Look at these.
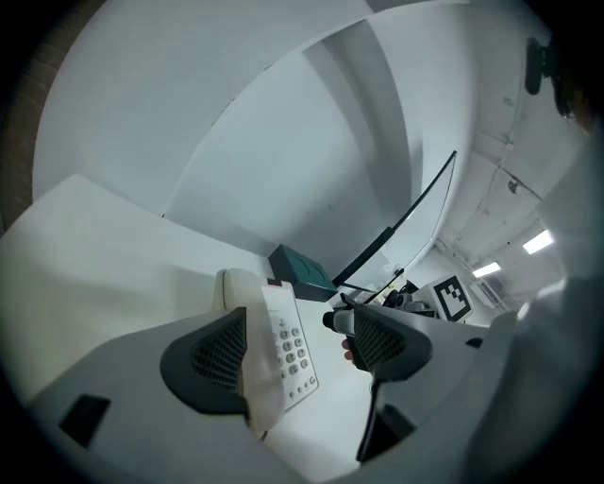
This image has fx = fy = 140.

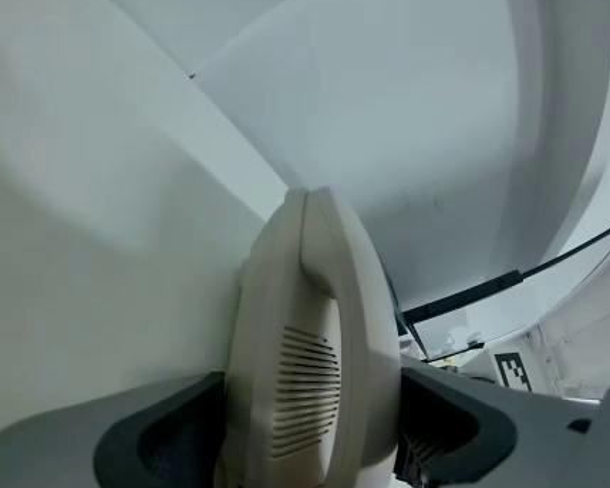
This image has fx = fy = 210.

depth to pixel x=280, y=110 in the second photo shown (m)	0.377
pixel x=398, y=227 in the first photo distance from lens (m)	0.454
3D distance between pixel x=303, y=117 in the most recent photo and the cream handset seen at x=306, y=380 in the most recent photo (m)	0.435
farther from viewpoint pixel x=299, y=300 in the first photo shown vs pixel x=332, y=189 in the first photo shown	pixel x=332, y=189 in the first photo shown
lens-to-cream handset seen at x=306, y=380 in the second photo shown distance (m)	0.073
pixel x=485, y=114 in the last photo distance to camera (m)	0.359
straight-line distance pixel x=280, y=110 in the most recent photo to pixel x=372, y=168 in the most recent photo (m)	0.241
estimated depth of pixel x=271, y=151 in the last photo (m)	0.441
